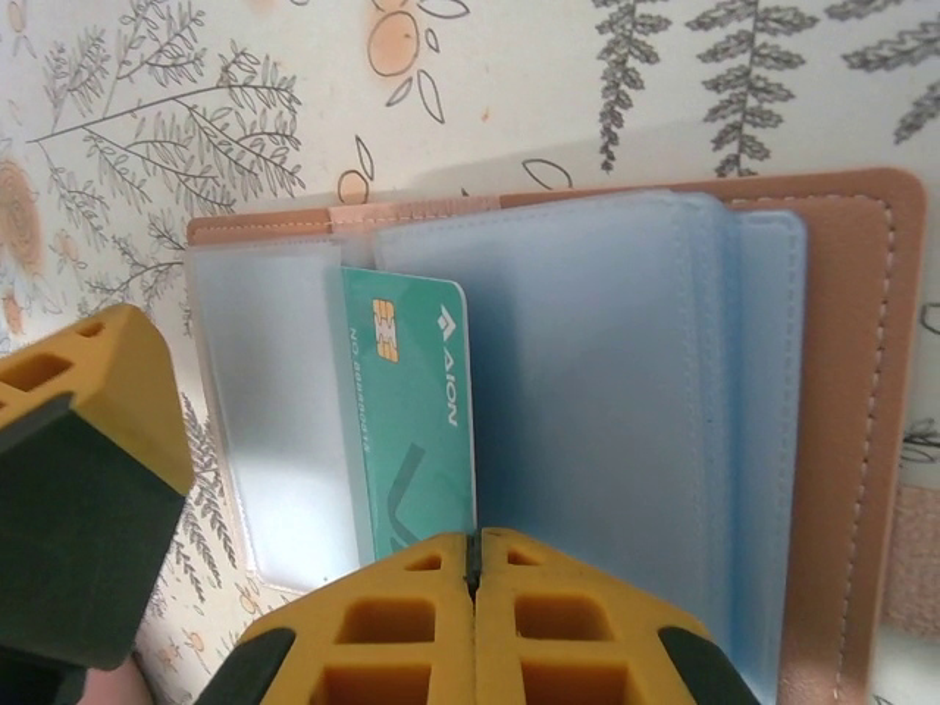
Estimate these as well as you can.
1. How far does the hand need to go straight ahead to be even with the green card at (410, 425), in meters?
approx. 0.021 meters
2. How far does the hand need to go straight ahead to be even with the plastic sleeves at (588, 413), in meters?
approx. 0.010 meters
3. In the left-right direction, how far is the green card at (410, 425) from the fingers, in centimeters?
left 1.2 centimeters
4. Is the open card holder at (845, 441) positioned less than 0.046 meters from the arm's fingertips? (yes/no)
no
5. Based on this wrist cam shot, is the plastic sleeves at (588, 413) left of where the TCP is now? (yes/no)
no
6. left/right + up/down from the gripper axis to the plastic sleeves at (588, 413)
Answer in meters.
right 0.018 meters; up 0.022 meters
